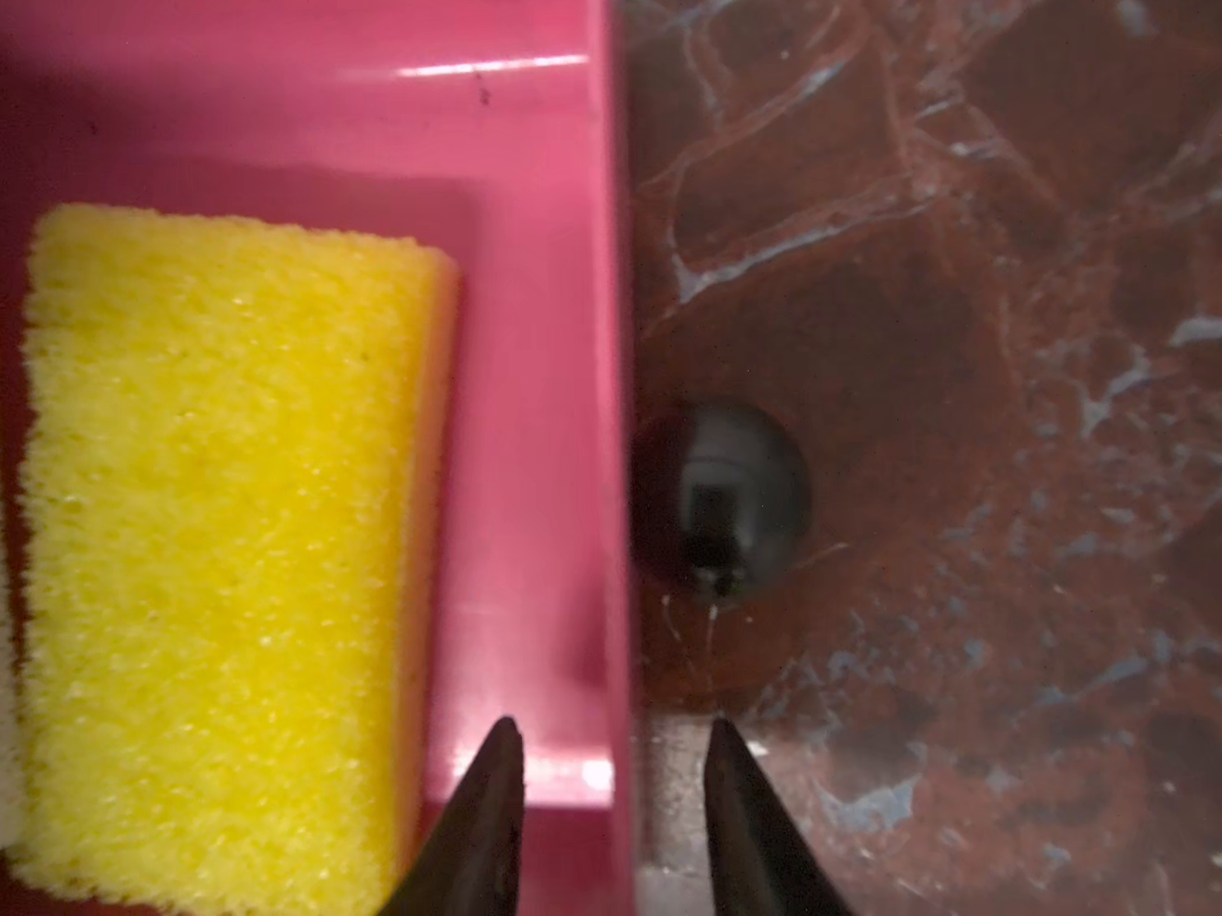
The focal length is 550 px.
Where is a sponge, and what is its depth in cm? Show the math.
Location: (239, 352)
Opposite edges: (30, 551), (430, 580)
Span in the image = √((430 - 30)² + (580 - 551)²) = 401 px
Actual span ≈ 7.6 cm
Distance from the camera = focal length · actual span / span in the image = 550 · 7.6 / 401 = 10.4 cm
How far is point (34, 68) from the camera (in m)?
0.12
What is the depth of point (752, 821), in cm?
7.0
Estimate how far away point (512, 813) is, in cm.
8.2
